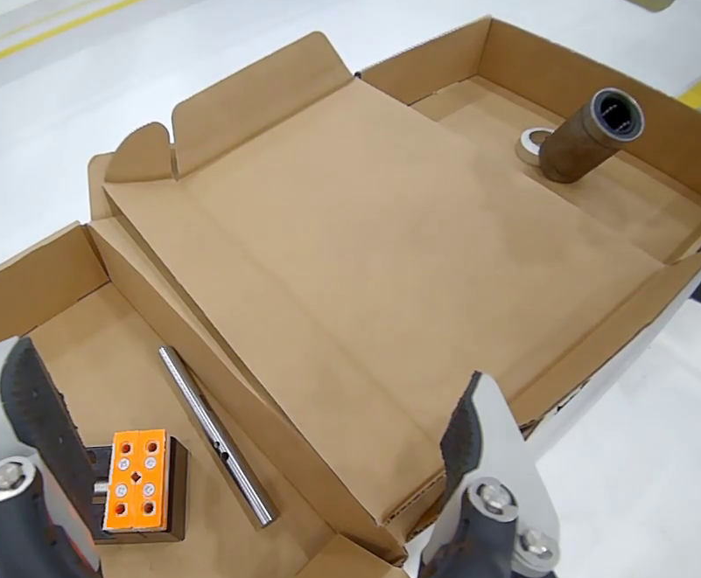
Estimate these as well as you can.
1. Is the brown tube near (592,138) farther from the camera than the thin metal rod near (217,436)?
Yes
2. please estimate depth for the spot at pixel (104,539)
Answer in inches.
Around 8.1in
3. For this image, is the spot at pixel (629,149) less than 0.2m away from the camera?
No
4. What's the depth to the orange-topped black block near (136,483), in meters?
Around 0.202m
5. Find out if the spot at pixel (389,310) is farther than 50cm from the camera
No
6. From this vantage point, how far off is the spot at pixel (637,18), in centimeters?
Around 257.1cm
